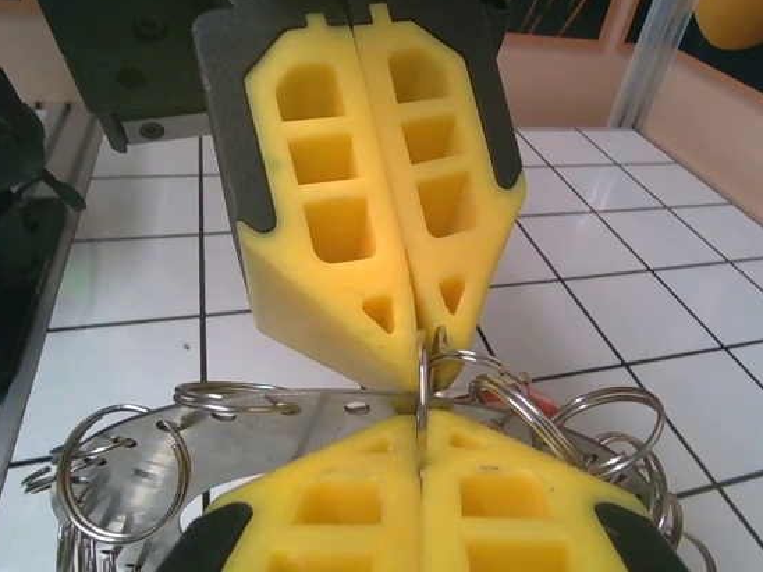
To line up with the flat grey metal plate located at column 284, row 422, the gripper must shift left.
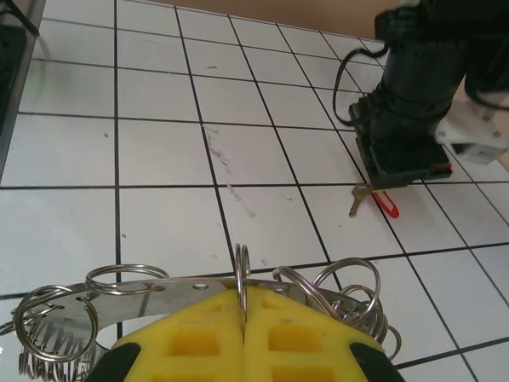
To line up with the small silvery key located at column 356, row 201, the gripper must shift right.
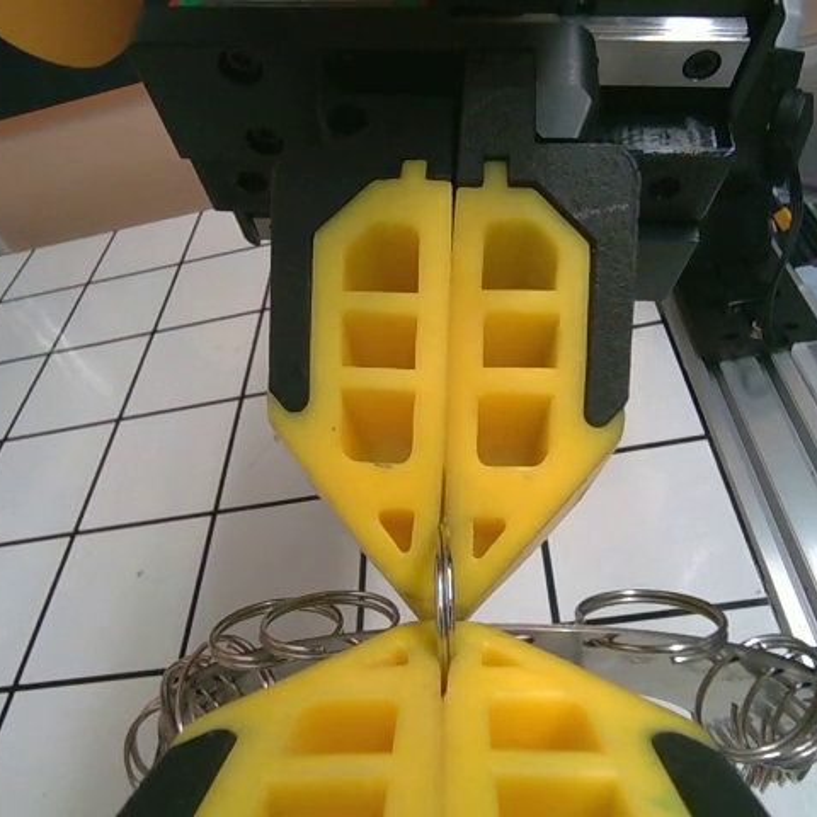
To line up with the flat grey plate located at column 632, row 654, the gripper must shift right.
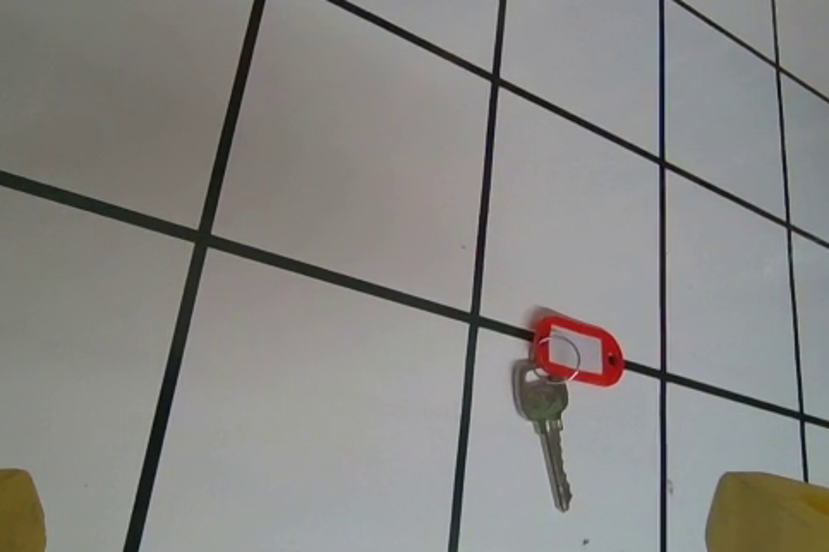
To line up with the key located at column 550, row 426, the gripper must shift right.
